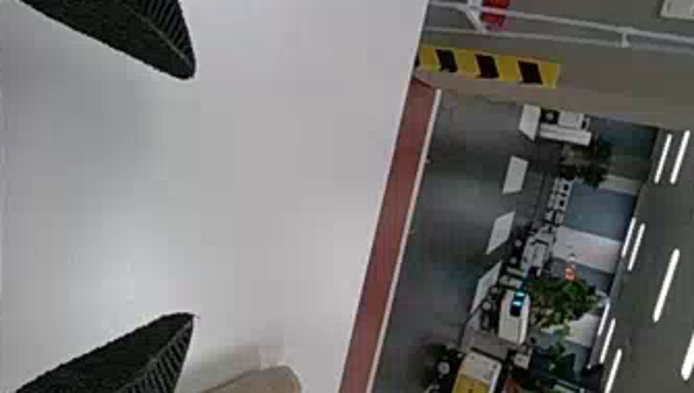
viewer distance to point column 442, row 187 ... 373 cm
point column 487, row 193 ↔ point column 442, row 187 distance ... 199 cm
3D distance between point column 373, row 17 and point column 44, row 141 ... 28 cm
range to point column 11, row 56 ... 18 cm
point column 373, row 17 depth from viewpoint ... 39 cm
sensor-to-point column 44, row 141 distance ... 19 cm
